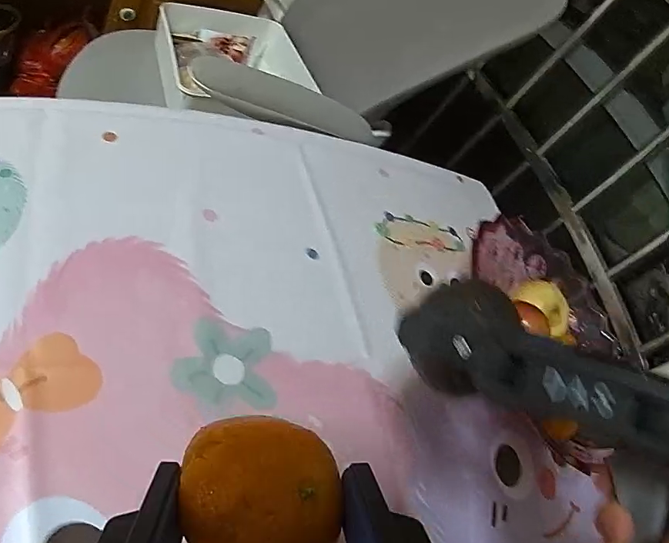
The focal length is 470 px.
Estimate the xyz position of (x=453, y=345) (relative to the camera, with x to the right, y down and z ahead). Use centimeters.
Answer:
(4.6, 2.7, 17.4)

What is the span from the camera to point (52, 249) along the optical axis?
278 millimetres

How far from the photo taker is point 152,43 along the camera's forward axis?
820 mm

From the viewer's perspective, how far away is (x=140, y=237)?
32.0 centimetres

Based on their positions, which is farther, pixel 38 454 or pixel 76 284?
pixel 76 284

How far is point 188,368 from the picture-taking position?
11.20 inches

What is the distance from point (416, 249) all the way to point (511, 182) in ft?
1.293

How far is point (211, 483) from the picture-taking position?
9.2 cm

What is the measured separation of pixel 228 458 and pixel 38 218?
0.898 ft

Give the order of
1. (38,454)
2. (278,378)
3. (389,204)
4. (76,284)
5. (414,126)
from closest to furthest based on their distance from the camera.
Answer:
(38,454), (76,284), (278,378), (389,204), (414,126)

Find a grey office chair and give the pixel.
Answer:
(414, 14)

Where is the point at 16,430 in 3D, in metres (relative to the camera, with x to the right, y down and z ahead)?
(-0.173, 0.082, 0.206)

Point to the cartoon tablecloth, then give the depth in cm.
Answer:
(122,298), 28.6 cm

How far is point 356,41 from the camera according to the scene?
713 mm

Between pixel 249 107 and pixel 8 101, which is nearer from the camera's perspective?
pixel 8 101

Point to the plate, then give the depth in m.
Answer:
[506,244], 0.494 m

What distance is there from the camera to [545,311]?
450 millimetres

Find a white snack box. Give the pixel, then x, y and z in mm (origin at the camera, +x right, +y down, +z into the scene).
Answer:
(229, 44), at (-180, -443, 825)

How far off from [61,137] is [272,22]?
0.670 metres

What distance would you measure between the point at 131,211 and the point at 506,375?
28.7cm

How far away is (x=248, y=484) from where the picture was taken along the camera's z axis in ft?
0.306
